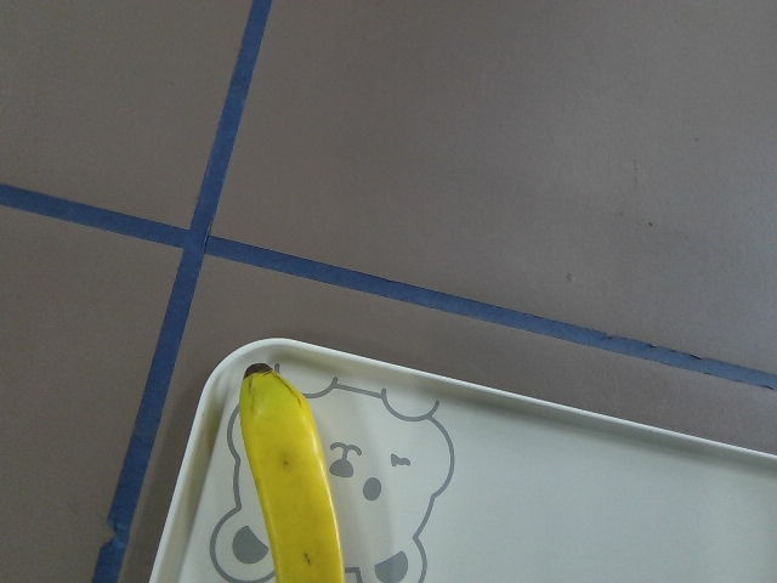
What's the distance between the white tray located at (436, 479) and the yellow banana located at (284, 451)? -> 90 mm
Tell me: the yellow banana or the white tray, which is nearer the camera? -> The yellow banana
